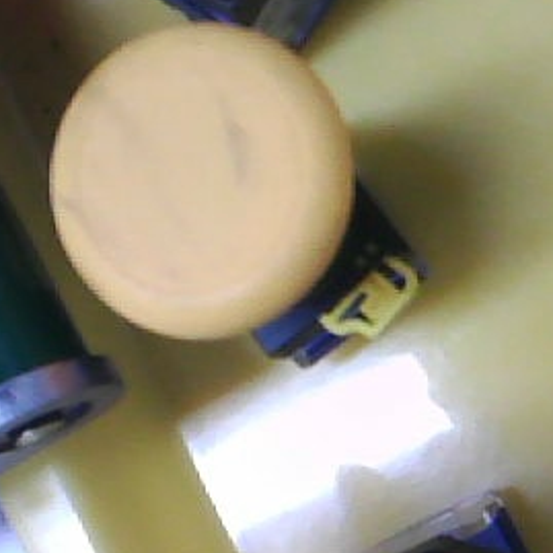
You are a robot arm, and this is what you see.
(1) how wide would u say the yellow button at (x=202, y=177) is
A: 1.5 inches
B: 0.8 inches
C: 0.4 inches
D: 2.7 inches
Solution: A
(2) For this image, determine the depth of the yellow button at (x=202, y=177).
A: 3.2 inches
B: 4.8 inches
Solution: B
